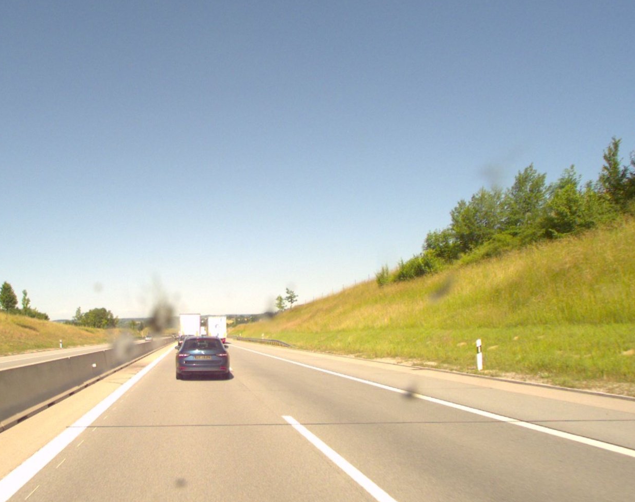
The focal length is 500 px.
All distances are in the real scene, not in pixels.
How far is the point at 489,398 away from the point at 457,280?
26.3 meters

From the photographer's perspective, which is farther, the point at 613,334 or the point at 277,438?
the point at 613,334

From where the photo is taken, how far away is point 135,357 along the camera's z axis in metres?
27.5

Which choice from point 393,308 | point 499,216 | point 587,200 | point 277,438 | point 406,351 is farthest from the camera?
point 499,216

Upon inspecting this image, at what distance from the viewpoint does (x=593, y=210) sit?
3169 centimetres

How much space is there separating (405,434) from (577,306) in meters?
15.3

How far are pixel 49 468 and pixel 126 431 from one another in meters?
2.13

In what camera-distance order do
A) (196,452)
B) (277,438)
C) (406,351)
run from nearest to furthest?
(196,452), (277,438), (406,351)

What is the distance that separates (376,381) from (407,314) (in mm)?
19709

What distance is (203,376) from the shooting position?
46.5 feet

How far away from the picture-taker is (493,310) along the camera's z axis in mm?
25357

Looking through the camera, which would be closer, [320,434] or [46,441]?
[46,441]

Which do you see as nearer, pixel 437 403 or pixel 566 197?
pixel 437 403

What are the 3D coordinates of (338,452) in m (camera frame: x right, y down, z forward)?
(0.25, 2.50, 6.31)

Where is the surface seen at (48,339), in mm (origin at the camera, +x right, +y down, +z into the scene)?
(-38201, 11836, 64160)

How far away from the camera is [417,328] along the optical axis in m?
31.7

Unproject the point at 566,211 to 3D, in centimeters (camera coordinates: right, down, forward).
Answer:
(1303, -177, 3311)

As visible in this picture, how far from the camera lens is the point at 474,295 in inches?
1207

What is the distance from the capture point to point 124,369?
20590mm

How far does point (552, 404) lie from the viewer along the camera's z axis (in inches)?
442

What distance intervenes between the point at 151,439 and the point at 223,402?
4143mm

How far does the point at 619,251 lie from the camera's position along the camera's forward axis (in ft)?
75.3

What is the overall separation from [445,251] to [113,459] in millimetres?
50826
